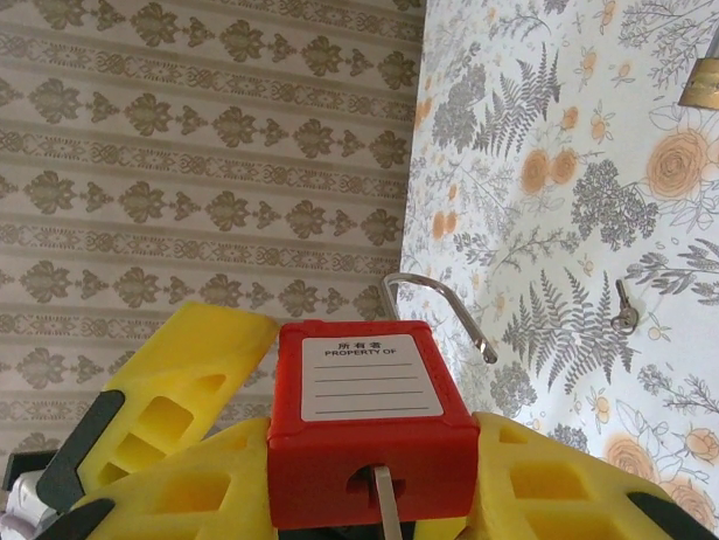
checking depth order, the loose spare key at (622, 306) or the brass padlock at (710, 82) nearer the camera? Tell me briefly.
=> Closer: the brass padlock
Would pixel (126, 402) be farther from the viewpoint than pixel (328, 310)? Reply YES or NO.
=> NO
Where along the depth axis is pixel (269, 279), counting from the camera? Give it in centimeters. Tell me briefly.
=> 80.5 cm or so.
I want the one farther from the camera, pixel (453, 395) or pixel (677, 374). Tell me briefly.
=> Pixel (677, 374) is further away.
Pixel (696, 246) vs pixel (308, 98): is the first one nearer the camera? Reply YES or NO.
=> YES
